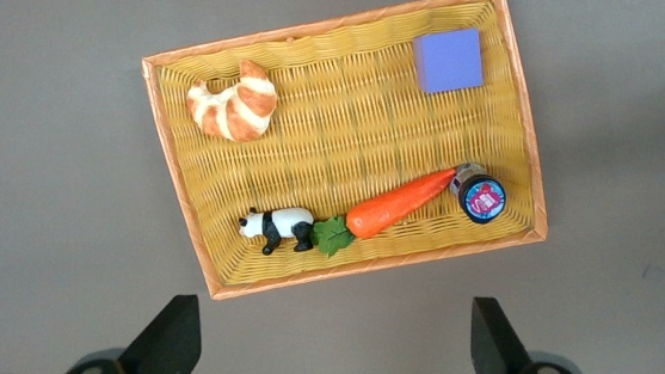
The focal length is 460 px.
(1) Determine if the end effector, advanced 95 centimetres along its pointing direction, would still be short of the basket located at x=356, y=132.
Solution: No
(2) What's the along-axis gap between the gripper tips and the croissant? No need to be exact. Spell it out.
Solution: Thirty-five centimetres
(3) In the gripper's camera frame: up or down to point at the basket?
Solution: Up
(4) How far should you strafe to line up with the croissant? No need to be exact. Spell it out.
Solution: Left by thirteen centimetres
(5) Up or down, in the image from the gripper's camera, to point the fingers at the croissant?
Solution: Up
